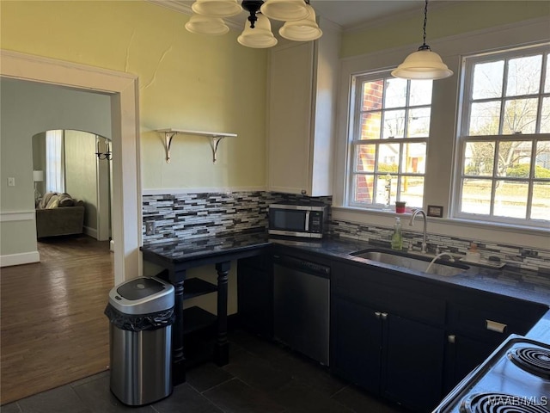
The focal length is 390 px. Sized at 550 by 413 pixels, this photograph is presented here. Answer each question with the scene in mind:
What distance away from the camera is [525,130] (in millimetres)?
2453

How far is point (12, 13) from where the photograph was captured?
2.21 meters

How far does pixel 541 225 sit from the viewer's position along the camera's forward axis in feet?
7.84

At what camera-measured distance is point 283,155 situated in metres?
3.46

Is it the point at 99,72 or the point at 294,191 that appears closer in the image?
the point at 99,72

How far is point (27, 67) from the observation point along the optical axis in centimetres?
227

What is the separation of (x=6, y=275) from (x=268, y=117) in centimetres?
400

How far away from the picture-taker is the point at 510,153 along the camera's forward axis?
254cm

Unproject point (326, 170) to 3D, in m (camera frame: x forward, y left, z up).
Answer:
(3.34, -0.45, 0.31)

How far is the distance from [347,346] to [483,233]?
1.19 metres

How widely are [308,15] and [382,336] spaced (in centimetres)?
189

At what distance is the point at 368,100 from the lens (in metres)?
3.25

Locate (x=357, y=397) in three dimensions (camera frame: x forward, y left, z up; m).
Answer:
(2.53, -0.54, -1.25)

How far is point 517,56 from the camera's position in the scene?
2477mm

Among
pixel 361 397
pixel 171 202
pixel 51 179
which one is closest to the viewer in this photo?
pixel 361 397

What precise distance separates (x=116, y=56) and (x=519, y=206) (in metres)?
2.86

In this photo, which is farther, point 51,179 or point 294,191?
point 51,179

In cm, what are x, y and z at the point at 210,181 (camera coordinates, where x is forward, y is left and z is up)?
(327, 54, 21)

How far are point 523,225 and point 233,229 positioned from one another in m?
2.19

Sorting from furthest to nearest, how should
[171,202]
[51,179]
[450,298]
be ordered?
[51,179]
[171,202]
[450,298]

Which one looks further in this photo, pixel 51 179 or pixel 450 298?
pixel 51 179

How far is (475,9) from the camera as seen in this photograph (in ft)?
8.42

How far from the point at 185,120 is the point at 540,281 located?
2.62 meters
